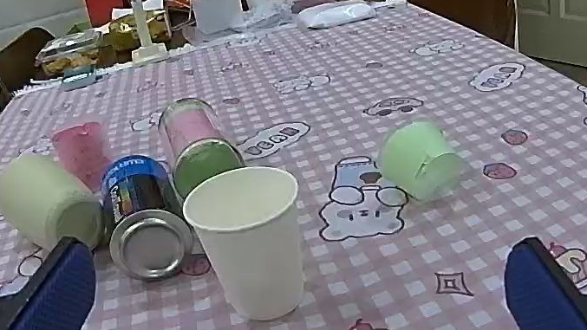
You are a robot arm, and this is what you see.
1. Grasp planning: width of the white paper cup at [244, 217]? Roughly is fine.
Approx. 61 millimetres.
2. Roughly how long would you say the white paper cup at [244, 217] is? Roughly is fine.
Approx. 104 millimetres.
